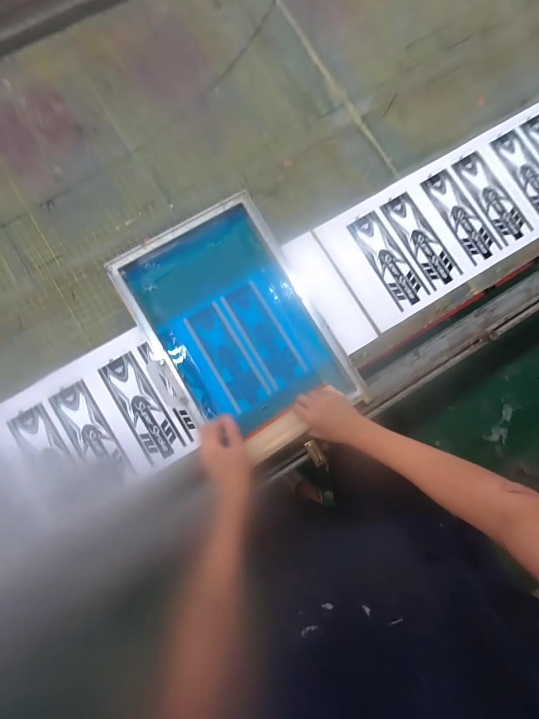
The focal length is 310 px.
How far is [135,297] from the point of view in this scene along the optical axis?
0.783 meters

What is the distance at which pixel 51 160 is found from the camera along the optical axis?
84.0 centimetres

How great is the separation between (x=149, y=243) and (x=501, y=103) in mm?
1084

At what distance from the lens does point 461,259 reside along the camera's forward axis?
84.3 cm

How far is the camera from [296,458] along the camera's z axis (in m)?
0.735

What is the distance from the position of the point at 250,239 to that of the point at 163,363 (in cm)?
38.5

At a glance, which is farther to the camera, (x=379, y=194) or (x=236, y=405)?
(x=379, y=194)

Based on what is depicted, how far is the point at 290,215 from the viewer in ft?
2.707

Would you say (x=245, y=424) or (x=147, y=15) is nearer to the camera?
(x=245, y=424)

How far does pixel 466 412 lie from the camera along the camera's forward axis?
1.766 meters

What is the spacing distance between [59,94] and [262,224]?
2.221 feet

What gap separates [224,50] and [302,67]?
22.1cm

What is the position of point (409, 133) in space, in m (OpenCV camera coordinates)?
(0.397, -0.644, 0.886)

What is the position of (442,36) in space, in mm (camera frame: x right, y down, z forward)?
(500, -930, 898)

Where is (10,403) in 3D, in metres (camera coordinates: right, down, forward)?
(-0.625, 0.106, 0.752)

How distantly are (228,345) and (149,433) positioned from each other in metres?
0.288

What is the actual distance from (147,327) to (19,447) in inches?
16.71

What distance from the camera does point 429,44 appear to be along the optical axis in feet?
2.970

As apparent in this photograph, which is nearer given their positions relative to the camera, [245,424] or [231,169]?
[245,424]

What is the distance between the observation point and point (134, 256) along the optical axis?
0.794 metres

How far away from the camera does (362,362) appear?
80.3 cm
